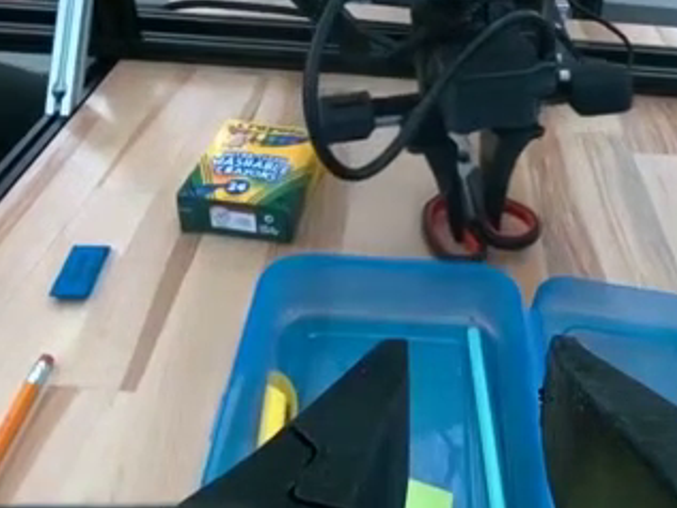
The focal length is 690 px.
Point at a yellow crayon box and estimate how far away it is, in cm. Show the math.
Pixel: (246, 186)
Edge pixels: (191, 173), (310, 186)
Size in pixels = √((310 - 191)² + (186 - 173)²) = 120 px
True size ≈ 7.7 cm
Distance = focal length · true size / size in pixels = 690 · 7.7 / 120 = 44.3 cm
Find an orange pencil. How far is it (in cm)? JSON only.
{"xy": [28, 393], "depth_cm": 33.6}
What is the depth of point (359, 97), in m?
0.39
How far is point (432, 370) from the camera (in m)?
0.37
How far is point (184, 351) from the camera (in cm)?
36.9
